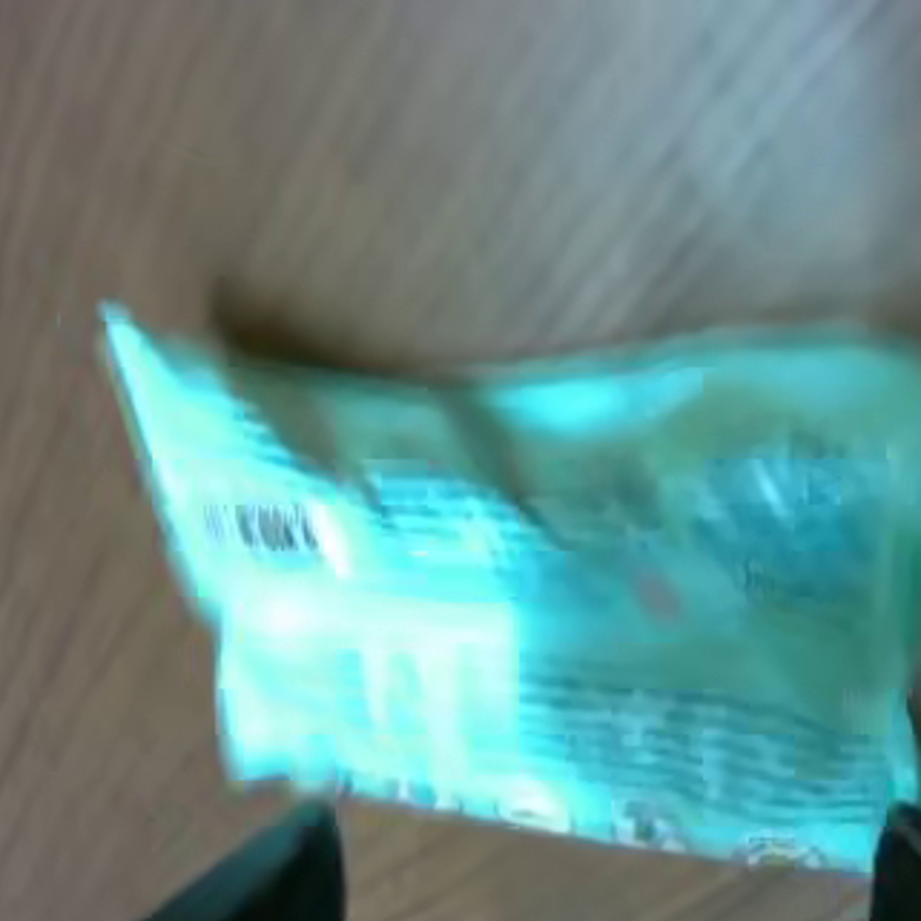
1. What is the fingertip distance to the green packet seen at (563, 572) (meters)? No need to be exact.
Approx. 0.05 m.
